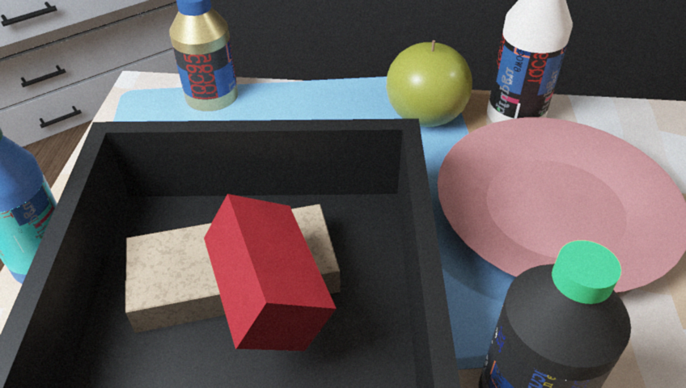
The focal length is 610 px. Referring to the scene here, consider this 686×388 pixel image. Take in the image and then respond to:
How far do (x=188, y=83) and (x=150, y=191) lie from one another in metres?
0.129

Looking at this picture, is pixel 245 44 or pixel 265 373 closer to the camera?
pixel 265 373

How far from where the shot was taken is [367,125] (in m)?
0.484

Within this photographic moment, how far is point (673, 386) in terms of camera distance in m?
0.410

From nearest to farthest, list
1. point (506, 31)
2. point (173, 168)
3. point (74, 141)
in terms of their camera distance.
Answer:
point (173, 168), point (506, 31), point (74, 141)

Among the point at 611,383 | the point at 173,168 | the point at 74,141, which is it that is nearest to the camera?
the point at 611,383

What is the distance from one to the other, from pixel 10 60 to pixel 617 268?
1556 millimetres

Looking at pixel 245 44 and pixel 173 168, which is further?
pixel 245 44

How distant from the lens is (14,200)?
41.0 cm

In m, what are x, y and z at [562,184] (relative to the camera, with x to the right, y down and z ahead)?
(0.192, -0.008, 0.538)

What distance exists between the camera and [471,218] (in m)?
0.499

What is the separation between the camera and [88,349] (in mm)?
427

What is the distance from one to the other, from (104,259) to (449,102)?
1.052 ft

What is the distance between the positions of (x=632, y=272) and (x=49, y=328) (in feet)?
1.334

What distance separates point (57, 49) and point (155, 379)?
1.365m

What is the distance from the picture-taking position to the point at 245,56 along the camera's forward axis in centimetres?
106.2

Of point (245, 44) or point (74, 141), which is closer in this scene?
point (245, 44)

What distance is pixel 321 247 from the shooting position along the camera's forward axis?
455 mm

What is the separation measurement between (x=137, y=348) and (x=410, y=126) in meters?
0.260

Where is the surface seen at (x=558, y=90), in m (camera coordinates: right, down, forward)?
(0.368, -0.176, 1.049)

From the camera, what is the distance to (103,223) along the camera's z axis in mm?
472

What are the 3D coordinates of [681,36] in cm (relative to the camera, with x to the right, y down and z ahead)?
(52.8, -24.5, 95.7)

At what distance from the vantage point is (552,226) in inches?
19.83
